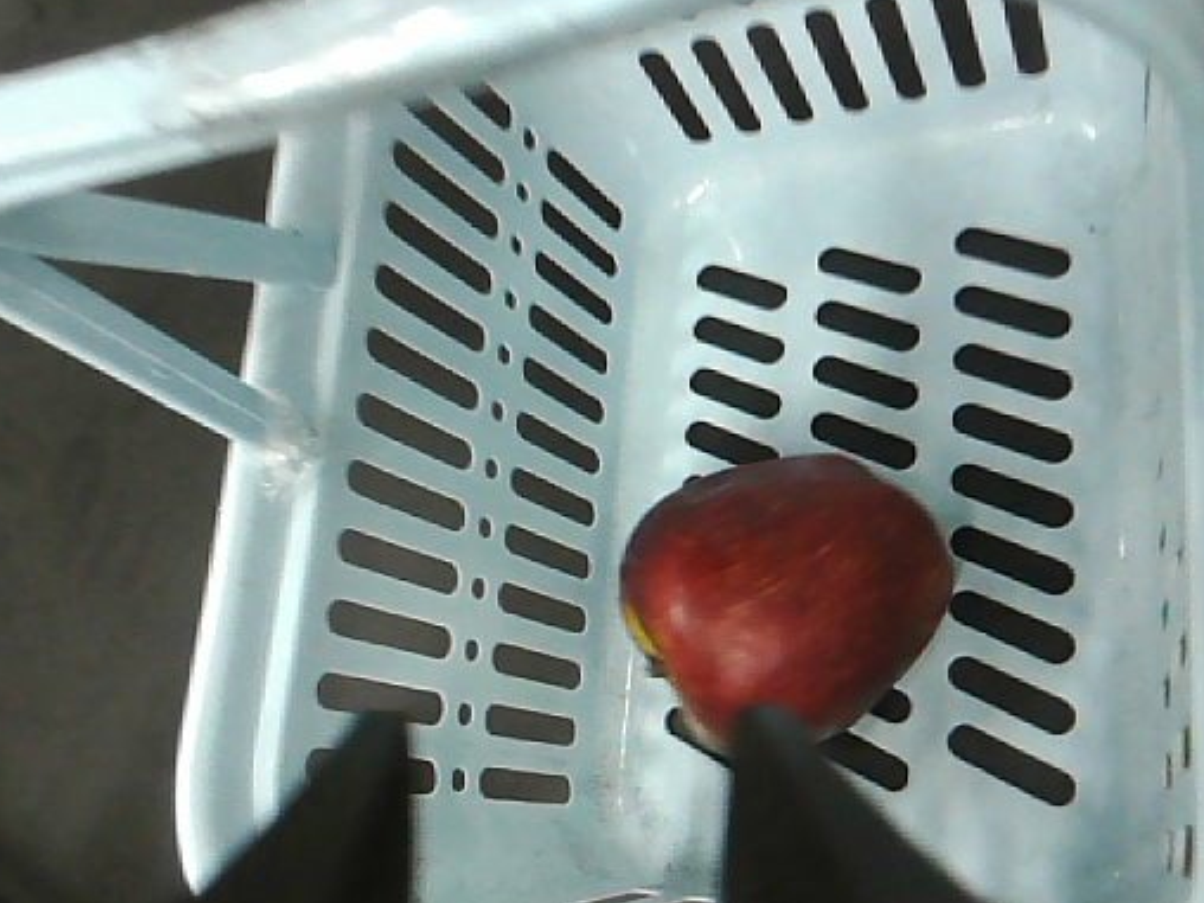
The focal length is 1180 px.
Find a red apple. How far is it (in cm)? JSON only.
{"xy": [788, 581], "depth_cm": 27.6}
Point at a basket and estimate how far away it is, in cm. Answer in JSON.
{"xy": [607, 238], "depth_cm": 36.2}
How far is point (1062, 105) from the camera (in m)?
0.337
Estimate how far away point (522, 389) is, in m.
0.328
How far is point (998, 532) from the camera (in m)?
0.327
